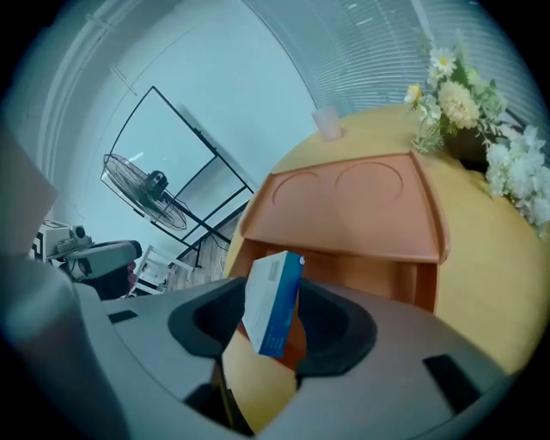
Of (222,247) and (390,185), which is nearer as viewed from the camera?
(390,185)

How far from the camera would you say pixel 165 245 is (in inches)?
80.07

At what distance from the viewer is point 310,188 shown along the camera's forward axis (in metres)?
0.185

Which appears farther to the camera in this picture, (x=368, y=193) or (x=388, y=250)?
(x=368, y=193)

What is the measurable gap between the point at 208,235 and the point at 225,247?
27.55 inches

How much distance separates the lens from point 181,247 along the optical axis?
2.178 m

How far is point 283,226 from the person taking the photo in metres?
0.175

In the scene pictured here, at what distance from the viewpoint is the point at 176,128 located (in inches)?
35.48

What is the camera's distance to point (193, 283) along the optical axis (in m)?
1.673

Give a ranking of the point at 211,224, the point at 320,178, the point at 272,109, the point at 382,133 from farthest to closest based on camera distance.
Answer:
the point at 211,224
the point at 272,109
the point at 382,133
the point at 320,178

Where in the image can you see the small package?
(272,302)

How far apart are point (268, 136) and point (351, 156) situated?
146.6 centimetres

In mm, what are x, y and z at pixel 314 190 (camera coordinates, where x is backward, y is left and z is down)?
(-178, -59, -38)

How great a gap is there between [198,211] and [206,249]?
64.1 centimetres

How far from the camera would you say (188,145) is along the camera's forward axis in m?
1.037

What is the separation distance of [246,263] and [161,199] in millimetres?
1034

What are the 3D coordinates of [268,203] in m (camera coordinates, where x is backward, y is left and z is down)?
(-0.221, 0.008, -0.024)

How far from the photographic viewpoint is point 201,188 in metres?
1.643
